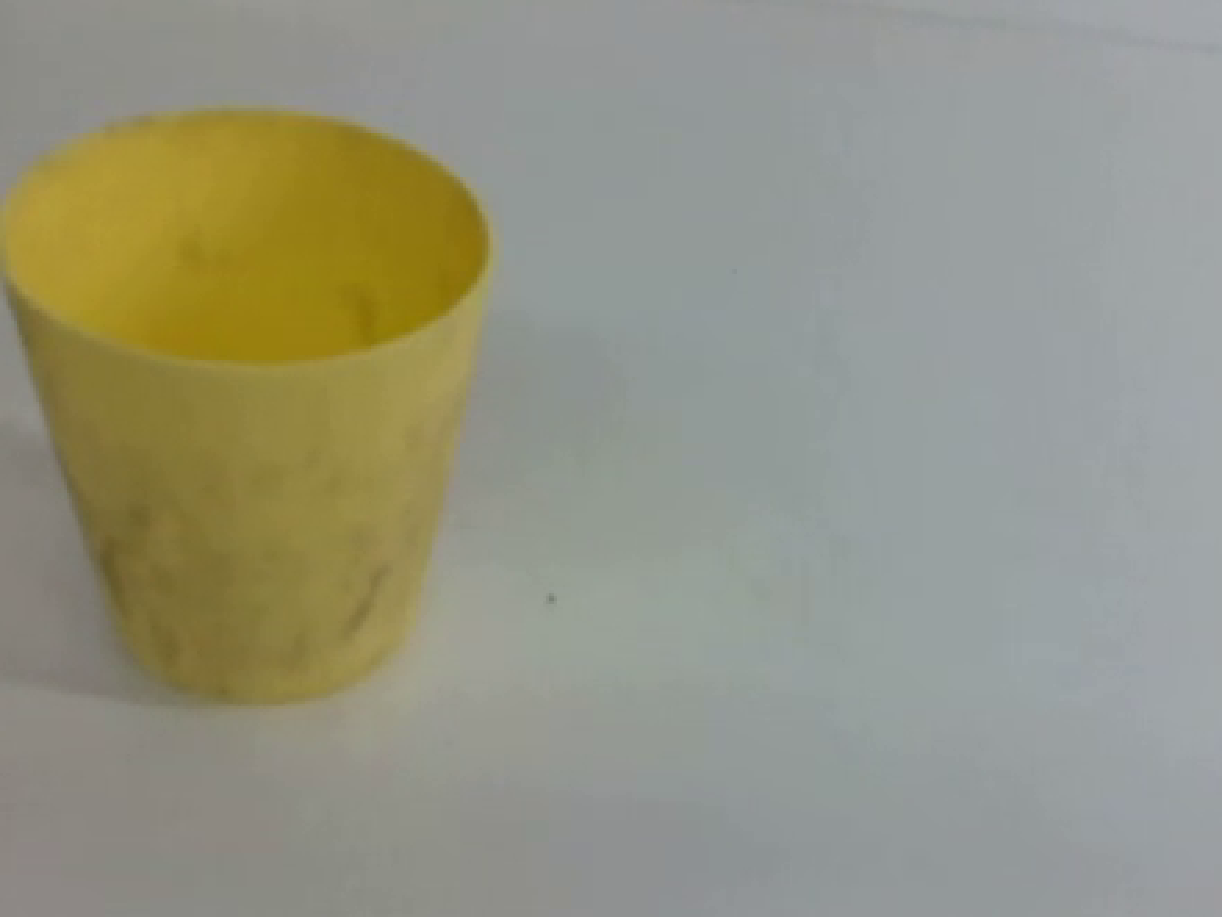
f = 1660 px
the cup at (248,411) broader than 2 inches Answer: yes
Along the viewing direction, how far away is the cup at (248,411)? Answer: 0.248 metres
